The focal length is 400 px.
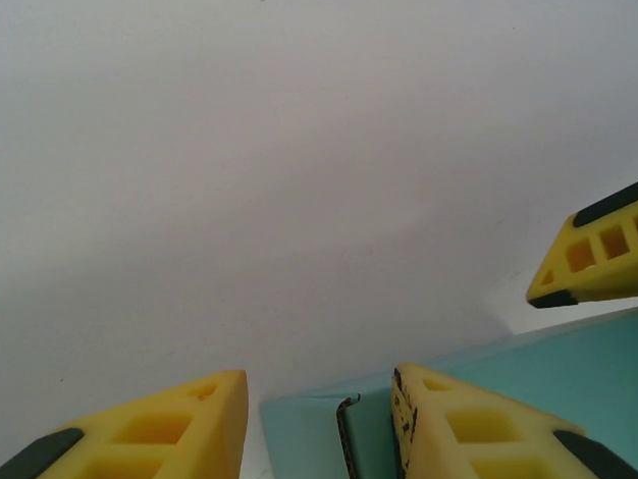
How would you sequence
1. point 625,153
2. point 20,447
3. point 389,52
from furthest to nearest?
1. point 625,153
2. point 389,52
3. point 20,447

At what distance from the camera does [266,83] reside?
0.826ft

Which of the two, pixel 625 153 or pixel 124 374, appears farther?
pixel 625 153

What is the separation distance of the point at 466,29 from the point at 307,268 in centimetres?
26.3

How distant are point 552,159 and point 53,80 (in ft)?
1.10

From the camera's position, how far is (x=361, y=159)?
0.25 metres

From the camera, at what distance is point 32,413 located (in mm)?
155

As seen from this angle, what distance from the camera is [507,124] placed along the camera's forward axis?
30.4 cm

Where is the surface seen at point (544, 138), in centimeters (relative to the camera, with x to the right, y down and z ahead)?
(17.6, -7.9, 31.1)

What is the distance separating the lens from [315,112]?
25.4 centimetres

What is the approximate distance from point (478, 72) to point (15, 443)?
0.36m

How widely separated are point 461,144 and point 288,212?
14.1 centimetres

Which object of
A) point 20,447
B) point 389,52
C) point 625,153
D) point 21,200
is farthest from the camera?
point 625,153

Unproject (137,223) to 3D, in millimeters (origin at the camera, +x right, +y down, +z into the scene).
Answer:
(-90, -8, 195)

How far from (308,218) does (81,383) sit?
132mm

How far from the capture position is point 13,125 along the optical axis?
0.641 ft

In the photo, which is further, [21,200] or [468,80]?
[468,80]

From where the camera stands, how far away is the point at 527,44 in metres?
0.35

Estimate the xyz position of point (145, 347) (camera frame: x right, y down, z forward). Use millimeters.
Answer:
(-77, 48, 176)

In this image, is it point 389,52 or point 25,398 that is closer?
point 25,398

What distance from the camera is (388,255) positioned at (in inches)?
9.06

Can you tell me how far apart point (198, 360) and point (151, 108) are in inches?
5.51

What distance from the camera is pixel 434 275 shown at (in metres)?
0.23
